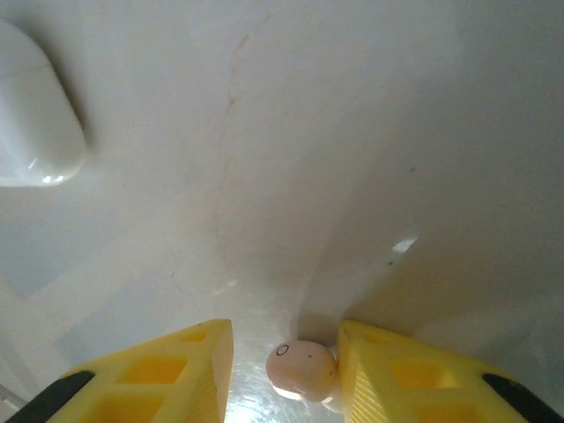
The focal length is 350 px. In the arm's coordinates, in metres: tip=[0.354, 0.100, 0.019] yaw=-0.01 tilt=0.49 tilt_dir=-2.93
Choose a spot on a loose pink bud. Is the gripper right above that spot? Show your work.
Loose pink bud: at (302, 370)
Where the gripper would land: (285, 335)
Gap right in the image ≈ 0.008 m
Gap up in the image ≈ -0.003 m
Image right, in the arm's axes = (cos(yaw), sin(yaw)) = (cos(-0.01), sin(-0.01)) = (1.000, -0.010)
Image up, in the arm's axes = (-sin(yaw), cos(yaw)) = (0.010, 1.000)
Move = gap right × image right + gap up × image up = 0.008 × (1.000, -0.010) + (-0.003) × (0.010, 1.000) = (0.008, -0.003) m
Target = tip + move = (0.354, 0.100) + (0.008, -0.003) = (0.362, 0.097) m
Distance to move = √(0.008² + (-0.003)²) = 0.009 m
Lined up (within 0.02 m)? 0.009 < 0.02, so yes
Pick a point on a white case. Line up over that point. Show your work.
White case: at (35, 131)
Where the gripper would land: (285, 335)
Gap right in the image ≈ -0.067 m
Gap up in the image ≈ 0.048 m
Image right, in the arm's axes = (cos(yaw), sin(yaw)) = (cos(-0.01), sin(-0.01)) = (1.000, -0.010)
Image up, in the arm's axes = (-sin(yaw), cos(yaw)) = (0.010, 1.000)
Move = gap right × image right + gap up × image up = -0.067 × (1.000, -0.010) + 0.048 × (0.010, 1.000) = (-0.067, 0.049) m
Target = tip + move = (0.354, 0.100) + (-0.067, 0.049) = (0.287, 0.149) m
Distance to move = √((-0.067)² + 0.049²) = 0.083 m
Lined up before moving (within 0.02 m)? 0.083 ≥ 0.02, so no
